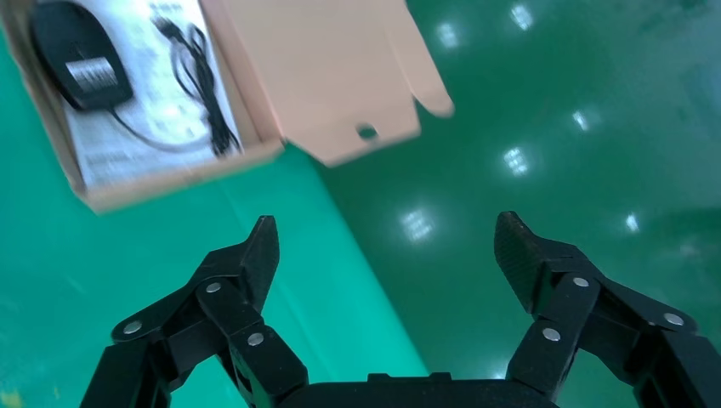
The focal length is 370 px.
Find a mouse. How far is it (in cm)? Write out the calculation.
Pixel: (76, 51)
Edge pixels: (46, 72), (109, 38)
Size in pixels = √((109 - 46)² + (72 - 38)²) = 72 px
True size ≈ 6.1 cm
Distance = focal length · true size / size in pixels = 370 · 6.1 / 72 = 31.3 cm
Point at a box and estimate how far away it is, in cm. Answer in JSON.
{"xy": [326, 63], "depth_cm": 40.8}
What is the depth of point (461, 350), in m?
0.481
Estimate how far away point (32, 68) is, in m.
0.326
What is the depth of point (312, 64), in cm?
40.1
